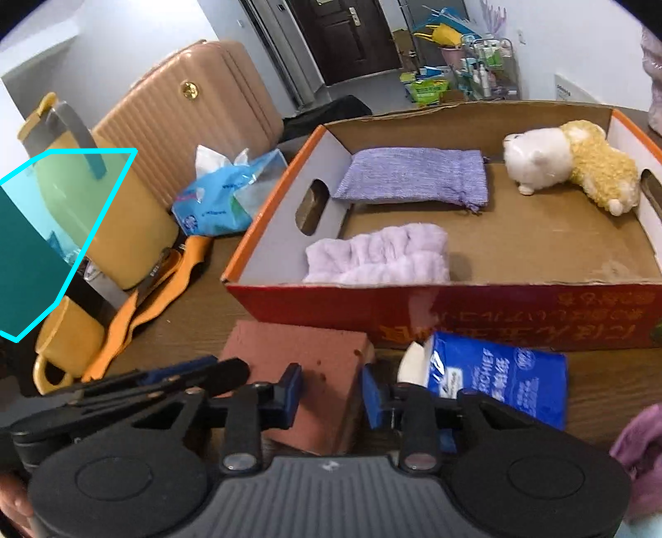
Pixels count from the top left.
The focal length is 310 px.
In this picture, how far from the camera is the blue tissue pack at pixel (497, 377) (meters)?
0.118 m
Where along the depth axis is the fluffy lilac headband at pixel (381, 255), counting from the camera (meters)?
0.189 m
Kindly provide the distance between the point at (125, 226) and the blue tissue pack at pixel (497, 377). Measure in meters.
0.434 m
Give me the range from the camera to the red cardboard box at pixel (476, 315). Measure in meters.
0.133 m
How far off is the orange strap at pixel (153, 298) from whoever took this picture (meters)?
0.337 m
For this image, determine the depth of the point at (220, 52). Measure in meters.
0.304 m
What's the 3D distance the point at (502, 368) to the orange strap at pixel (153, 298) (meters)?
0.370 m
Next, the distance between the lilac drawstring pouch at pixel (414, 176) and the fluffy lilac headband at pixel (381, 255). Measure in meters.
0.106 m
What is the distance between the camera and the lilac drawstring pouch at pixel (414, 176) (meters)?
0.246 m
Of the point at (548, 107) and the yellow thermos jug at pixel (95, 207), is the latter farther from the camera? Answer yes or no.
Yes
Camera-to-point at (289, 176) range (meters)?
0.238 m
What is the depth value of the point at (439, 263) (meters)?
0.169 m
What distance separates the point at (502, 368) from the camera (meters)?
0.120 m
